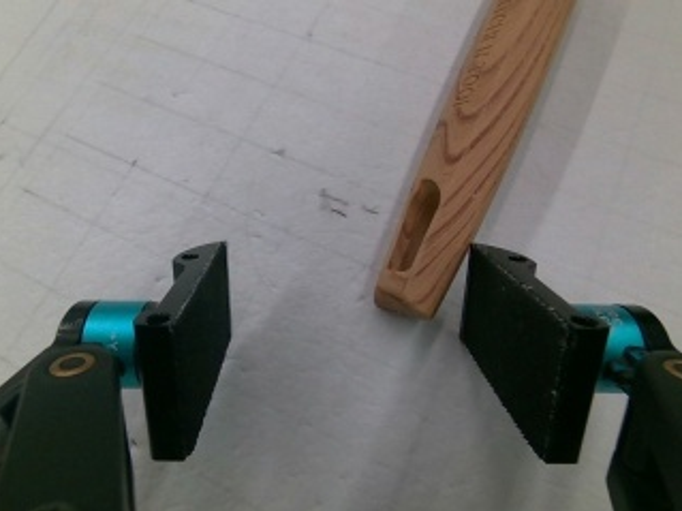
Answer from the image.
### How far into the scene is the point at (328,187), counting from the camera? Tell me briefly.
The range from the camera to the point at (328,187) is 12.4 centimeters.

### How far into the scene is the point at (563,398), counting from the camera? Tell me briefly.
The range from the camera to the point at (563,398) is 6.6 centimeters.

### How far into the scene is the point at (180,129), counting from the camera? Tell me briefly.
The range from the camera to the point at (180,129) is 13.0 centimeters.

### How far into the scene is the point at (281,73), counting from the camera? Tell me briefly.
The range from the camera to the point at (281,73) is 13.7 centimeters.

